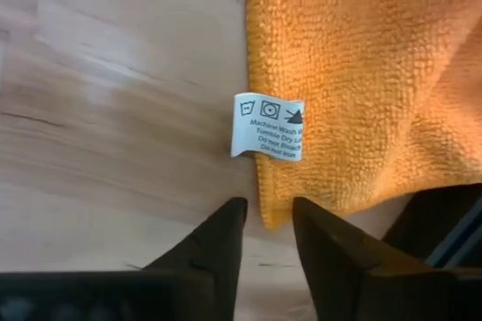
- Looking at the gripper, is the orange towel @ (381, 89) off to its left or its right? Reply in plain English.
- For alignment with the orange towel @ (381, 89), the direction of travel is right.
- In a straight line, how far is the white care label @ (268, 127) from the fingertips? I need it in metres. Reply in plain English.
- Measured at the fingertips, my distance to the white care label @ (268, 127) is 0.042 m.
